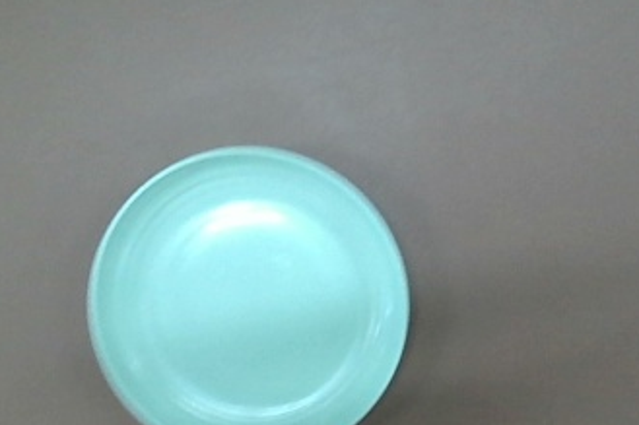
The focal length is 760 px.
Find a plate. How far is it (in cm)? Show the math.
Pixel: (249, 294)
Opposite edges: (136, 193), (360, 417)
Size in pixels = sqrt((360 - 136)**2 + (417 - 193)**2) = 317 px
Actual size ~ 19.6 cm
Distance = focal length * actual size / size in pixels = 760 * 19.6 / 317 = 47.0 cm
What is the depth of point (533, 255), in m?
0.482
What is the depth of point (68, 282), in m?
0.488
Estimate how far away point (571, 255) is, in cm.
48.1
